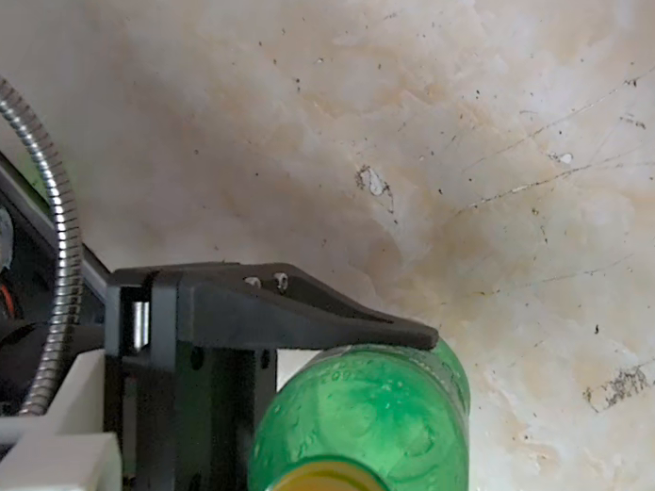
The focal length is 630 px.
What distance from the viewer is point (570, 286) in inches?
13.90

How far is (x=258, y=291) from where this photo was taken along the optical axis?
208 mm

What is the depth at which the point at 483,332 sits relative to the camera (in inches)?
14.47

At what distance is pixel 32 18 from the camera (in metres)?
0.48

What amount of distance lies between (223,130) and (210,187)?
35mm

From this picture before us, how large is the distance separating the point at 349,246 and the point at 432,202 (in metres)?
0.06

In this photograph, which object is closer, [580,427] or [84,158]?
[580,427]

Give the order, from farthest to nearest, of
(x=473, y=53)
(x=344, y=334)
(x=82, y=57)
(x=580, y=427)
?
(x=82, y=57) → (x=473, y=53) → (x=580, y=427) → (x=344, y=334)

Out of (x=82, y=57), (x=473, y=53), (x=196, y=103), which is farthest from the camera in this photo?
(x=82, y=57)

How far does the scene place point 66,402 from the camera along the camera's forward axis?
0.20 m

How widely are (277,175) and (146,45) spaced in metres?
0.12

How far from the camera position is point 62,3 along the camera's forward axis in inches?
18.70

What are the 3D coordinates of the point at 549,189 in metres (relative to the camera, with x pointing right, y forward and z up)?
(0.135, 0.361, 0.031)

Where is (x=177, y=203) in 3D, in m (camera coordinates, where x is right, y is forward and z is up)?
(-0.090, 0.436, 0.026)

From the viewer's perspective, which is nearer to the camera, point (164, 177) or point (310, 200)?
point (310, 200)

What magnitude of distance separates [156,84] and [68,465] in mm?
326

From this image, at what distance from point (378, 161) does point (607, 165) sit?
0.459ft

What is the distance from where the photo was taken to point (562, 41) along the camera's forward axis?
0.36 metres

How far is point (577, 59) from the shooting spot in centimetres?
36.2

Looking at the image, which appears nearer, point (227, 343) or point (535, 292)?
point (227, 343)

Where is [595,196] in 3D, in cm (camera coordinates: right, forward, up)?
(16.0, 35.2, 2.7)

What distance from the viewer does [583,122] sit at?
14.08 inches

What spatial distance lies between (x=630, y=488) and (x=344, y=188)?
0.775 feet
